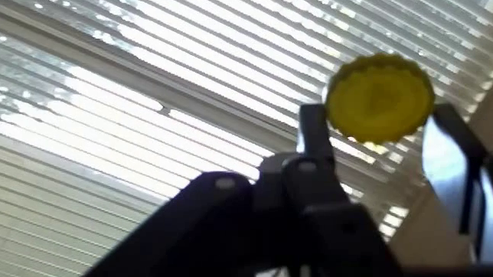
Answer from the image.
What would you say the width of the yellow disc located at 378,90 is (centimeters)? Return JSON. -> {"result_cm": 3.1}
